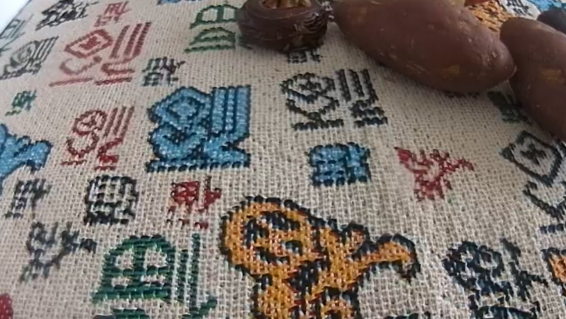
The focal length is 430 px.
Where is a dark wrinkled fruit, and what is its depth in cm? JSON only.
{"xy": [281, 21], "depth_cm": 18.4}
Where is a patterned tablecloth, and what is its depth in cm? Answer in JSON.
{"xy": [230, 173], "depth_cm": 14.9}
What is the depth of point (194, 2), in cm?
23.8
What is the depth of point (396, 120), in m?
0.17
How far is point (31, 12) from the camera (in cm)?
25.5
